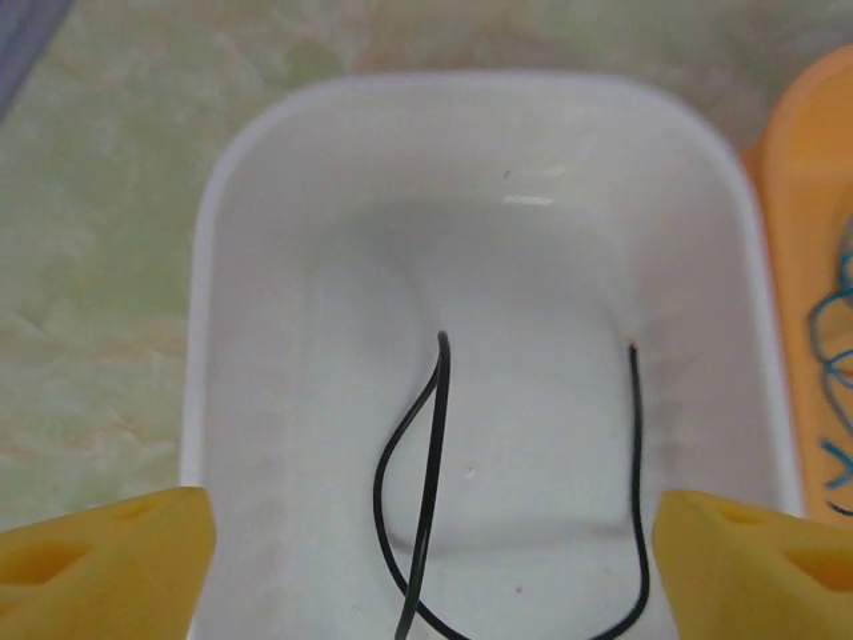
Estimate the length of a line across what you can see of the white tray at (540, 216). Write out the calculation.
Physical span ≈ 16.2 cm
Opposite edges: (189, 356), (779, 356)
Span in the image = 779 - 189 = 590 px
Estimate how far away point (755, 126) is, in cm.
23.0
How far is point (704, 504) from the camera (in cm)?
8.1
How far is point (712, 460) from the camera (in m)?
0.166
